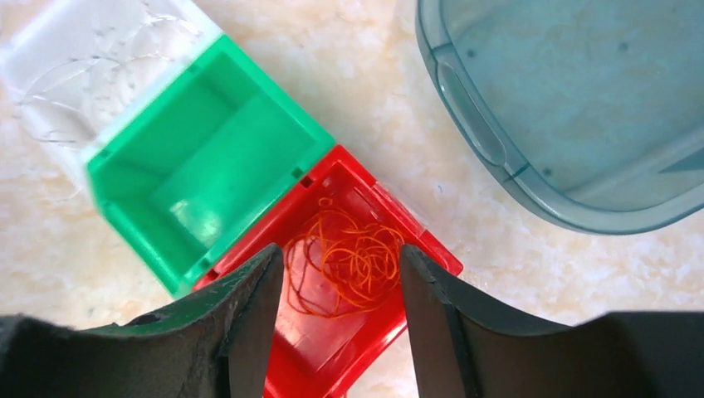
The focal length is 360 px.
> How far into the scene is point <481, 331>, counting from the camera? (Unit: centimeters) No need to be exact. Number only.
6
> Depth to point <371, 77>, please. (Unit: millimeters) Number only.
334
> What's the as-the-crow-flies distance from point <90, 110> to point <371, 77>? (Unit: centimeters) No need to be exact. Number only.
27
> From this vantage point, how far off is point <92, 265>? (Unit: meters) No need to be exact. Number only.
0.33
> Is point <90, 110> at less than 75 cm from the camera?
Yep.
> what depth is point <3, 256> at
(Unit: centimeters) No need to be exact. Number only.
34
